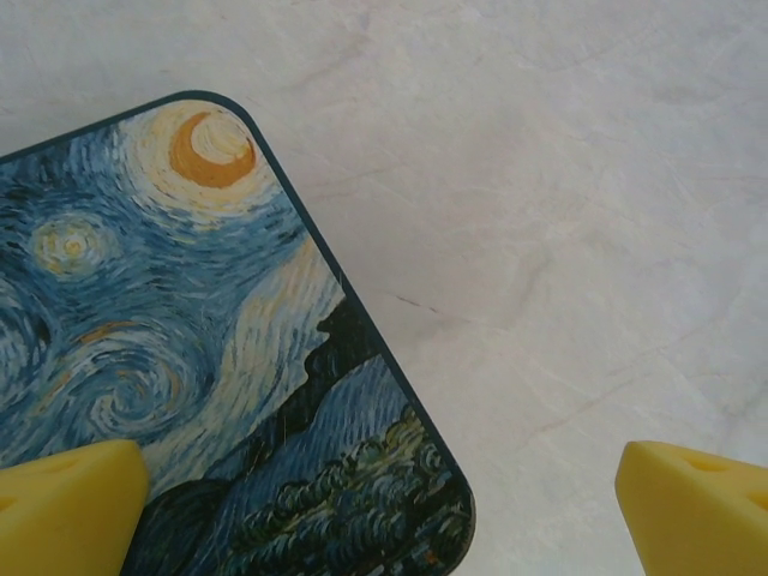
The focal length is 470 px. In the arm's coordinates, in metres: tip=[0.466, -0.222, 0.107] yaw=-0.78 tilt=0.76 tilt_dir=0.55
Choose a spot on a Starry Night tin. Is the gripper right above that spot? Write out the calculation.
Starry Night tin: pixel (180, 360)
Spot straight below the gripper: (368, 463)
Gap right in the picture: about -0.042 m
Gap up in the picture: about 0.023 m
Picture right, in the arm's axes = (cos(yaw), sin(yaw)) = (cos(-0.78), sin(-0.78)) = (0.711, -0.703)
Picture up, in the arm's axes = (-sin(yaw), cos(yaw)) = (0.703, 0.711)
Move = gap right * picture right + gap up * picture up = -0.042 * (0.711, -0.703) + 0.023 * (0.703, 0.711) = (-0.014, 0.046) m
Goal = tip + move = (0.466, -0.222) + (-0.014, 0.046) = (0.452, -0.176) m
Distance to move = sqrt((-0.014)^2 + 0.046^2) = 0.048 m
Lined up (within 0.02 m)? 0.048 >= 0.02, so no
